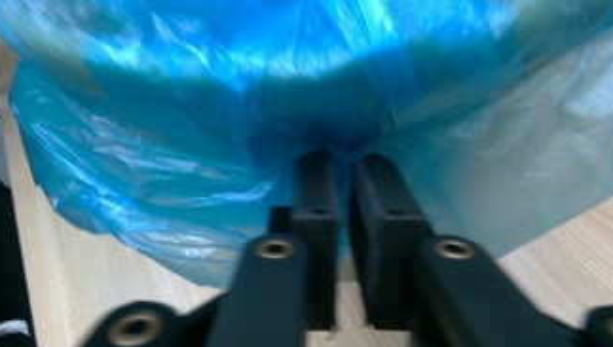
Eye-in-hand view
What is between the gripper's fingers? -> Part of the blue plastic.
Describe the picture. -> A black gripper is at a crumpled, translucent blue plastic bag over a light wood-look surface.
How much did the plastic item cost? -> Can't tell from the photo.
what's the gap in depth from the point at (298, 91) to the point at (40, 226)
Tell me briefly. -> Estimated 21.6 cm.
Is the blue bag seen at (211, 99) nearer to the point the photo was taken from than the point at (177, 300)? True or false? -> True
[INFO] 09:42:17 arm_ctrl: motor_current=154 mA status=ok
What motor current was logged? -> The logged motor current was 154 mA.
